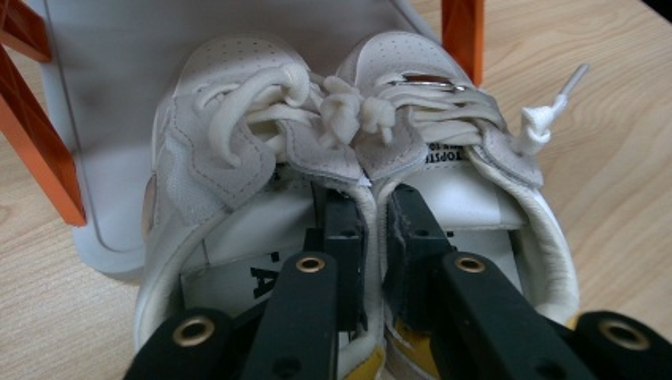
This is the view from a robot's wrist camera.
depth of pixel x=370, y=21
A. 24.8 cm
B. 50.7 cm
A. 24.8 cm
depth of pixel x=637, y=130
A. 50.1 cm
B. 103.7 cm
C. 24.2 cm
C. 24.2 cm
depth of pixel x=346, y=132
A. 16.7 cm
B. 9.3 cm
B. 9.3 cm
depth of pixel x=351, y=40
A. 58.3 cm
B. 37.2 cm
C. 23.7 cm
C. 23.7 cm
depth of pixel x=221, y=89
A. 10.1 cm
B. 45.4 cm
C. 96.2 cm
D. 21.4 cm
A. 10.1 cm
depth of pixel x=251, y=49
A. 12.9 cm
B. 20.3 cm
A. 12.9 cm
